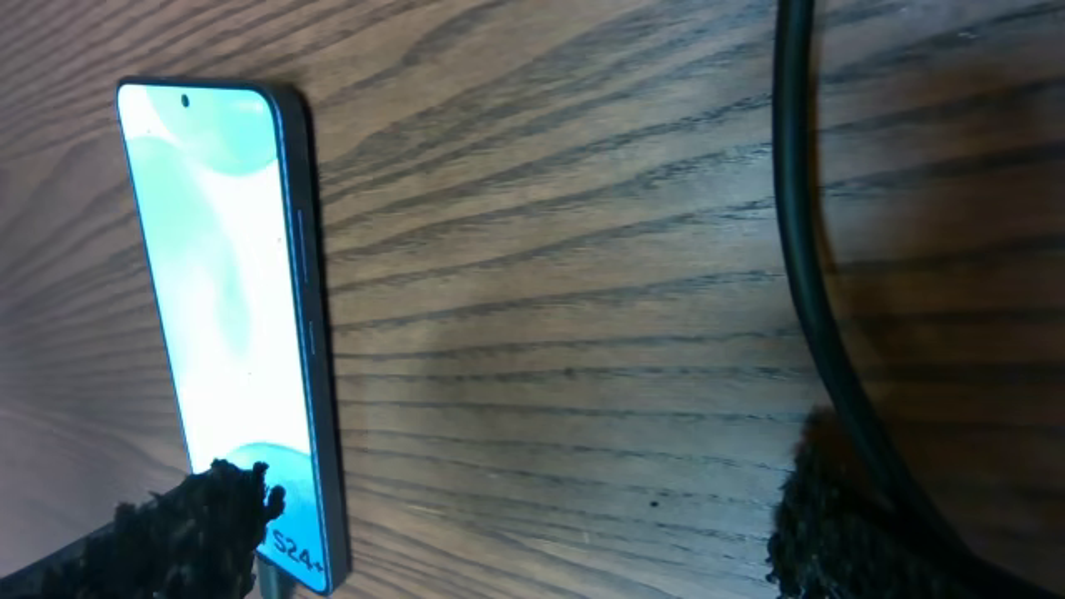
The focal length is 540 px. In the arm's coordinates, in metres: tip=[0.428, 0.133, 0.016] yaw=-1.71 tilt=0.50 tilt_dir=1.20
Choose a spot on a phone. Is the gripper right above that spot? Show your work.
Phone: pixel (217, 138)
Where the gripper would land: (583, 425)
Offset right in the image ≈ -0.101 m
Offset up in the image ≈ 0.059 m
Image right, in the arm's axes = (cos(yaw), sin(yaw)) = (cos(-1.71), sin(-1.71)) = (-0.139, -0.990)
Image up, in the arm's axes = (-sin(yaw), cos(yaw)) = (0.990, -0.139)
Move = offset right × image right + offset up × image up = -0.101 × (-0.139, -0.990) + 0.059 × (0.990, -0.139) = (0.072, 0.092) m
Target = tip + move = (0.428, 0.133) + (0.072, 0.092) = (0.500, 0.225) m
Length of the move = √(0.072² + 0.092²) = 0.117 m
Lined up (within 0.02 m)? 0.117 ≥ 0.02, so no
